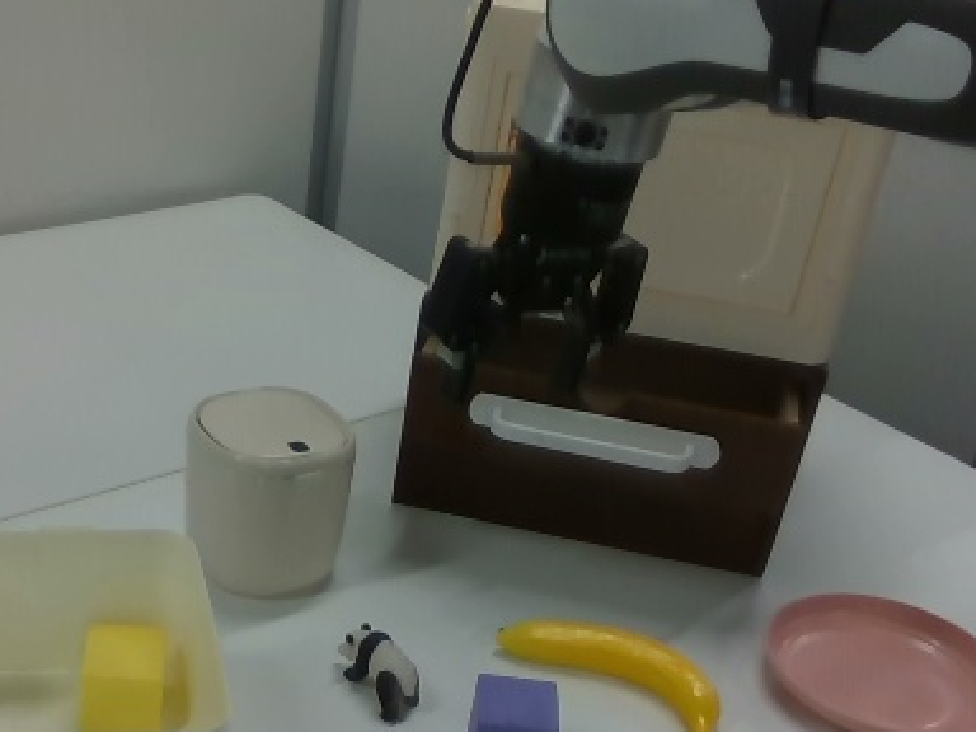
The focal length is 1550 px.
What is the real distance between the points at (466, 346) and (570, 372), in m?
0.104
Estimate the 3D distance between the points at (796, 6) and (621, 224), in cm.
25.7
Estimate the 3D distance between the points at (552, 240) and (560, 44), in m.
0.173
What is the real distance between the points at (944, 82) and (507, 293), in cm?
34.2
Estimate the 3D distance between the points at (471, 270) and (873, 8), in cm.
30.5
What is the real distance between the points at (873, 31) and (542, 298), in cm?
32.6
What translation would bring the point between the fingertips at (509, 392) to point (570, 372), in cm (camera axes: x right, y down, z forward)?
4.2, -1.5, 1.2
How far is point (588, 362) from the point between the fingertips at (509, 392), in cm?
5.6
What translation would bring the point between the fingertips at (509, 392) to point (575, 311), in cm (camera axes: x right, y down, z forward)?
3.9, -4.9, -2.0
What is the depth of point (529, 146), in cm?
91.4
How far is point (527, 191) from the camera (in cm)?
90.8
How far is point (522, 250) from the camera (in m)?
0.924
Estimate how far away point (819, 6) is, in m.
0.659
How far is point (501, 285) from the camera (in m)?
0.950
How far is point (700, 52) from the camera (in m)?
0.701
